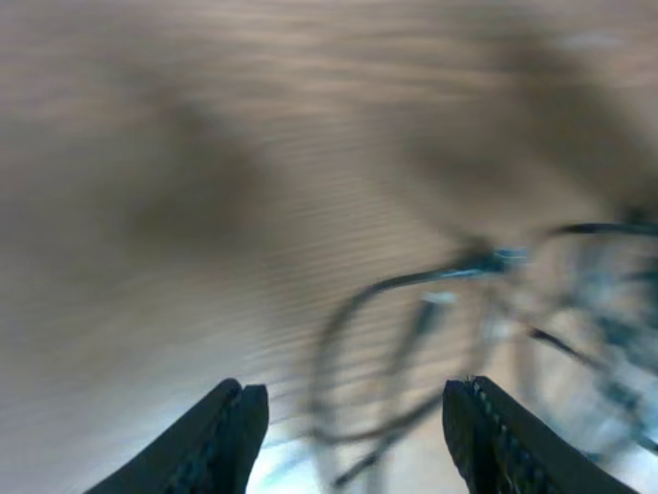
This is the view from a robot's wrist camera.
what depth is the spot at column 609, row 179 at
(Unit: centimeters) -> Approximately 36 centimeters.
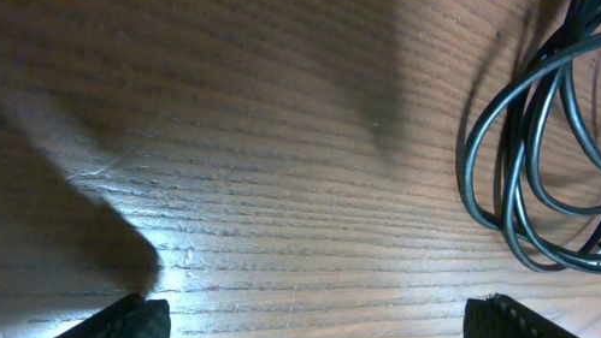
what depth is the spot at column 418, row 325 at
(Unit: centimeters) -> Approximately 17 centimeters.
